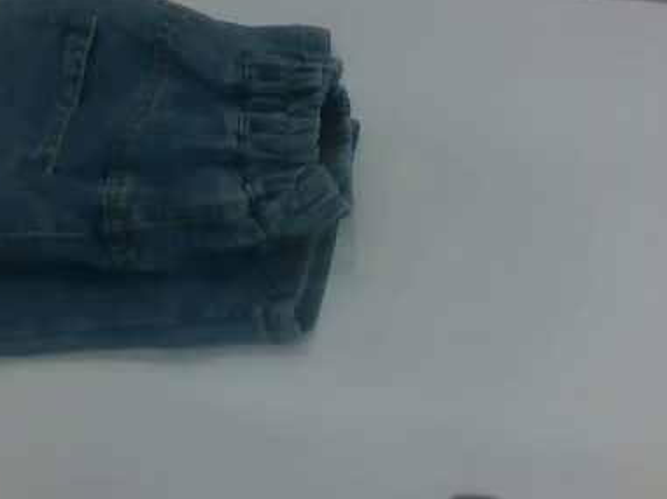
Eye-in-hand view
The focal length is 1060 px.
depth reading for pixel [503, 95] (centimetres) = 68.8
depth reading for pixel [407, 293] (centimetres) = 57.5
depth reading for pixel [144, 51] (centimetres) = 61.7
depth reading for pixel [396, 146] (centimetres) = 65.3
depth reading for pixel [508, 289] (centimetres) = 58.1
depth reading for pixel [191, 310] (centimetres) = 52.8
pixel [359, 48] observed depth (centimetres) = 71.5
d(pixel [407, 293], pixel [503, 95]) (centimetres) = 17.9
